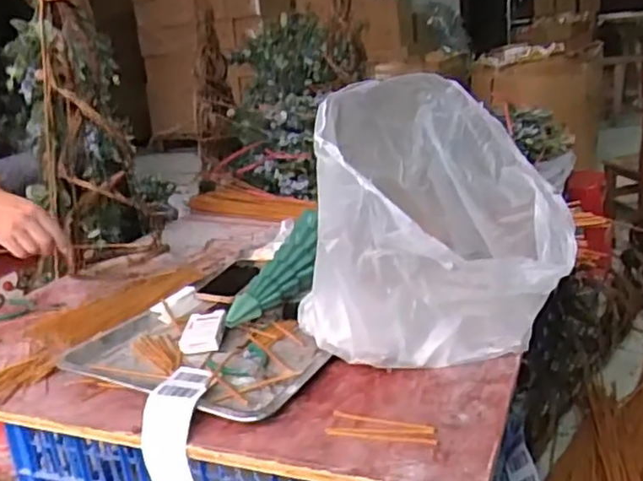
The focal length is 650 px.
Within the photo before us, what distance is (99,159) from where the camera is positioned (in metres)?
1.45

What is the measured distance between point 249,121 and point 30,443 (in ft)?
4.04

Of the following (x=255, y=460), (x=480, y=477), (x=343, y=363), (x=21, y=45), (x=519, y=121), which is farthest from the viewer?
(x=519, y=121)

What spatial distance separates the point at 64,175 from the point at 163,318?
52.1 cm

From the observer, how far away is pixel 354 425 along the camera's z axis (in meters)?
0.74

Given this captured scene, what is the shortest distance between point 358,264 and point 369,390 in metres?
0.16

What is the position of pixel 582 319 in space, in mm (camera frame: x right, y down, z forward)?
(809, 244, 1995)

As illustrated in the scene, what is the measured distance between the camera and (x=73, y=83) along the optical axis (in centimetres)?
138.5

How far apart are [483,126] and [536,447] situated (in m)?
0.93

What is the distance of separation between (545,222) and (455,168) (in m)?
0.12

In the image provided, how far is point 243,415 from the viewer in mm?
758

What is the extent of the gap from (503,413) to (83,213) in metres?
1.06

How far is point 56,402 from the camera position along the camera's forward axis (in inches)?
33.80

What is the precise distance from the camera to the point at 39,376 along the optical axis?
934 millimetres

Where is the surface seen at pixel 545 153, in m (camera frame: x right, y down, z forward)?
(0.649, -0.253, 1.865)

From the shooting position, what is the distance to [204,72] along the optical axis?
9.074ft

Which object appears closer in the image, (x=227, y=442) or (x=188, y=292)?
(x=227, y=442)

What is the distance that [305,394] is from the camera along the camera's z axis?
2.700ft

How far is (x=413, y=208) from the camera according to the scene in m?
0.90

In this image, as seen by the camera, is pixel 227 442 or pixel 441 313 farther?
pixel 441 313

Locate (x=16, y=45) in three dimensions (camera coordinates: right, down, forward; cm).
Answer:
(-63.5, -40.7, 134.5)

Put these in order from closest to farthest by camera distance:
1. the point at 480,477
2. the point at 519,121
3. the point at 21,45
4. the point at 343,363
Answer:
the point at 480,477 < the point at 343,363 < the point at 21,45 < the point at 519,121

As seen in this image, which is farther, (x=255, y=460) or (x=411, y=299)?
(x=411, y=299)
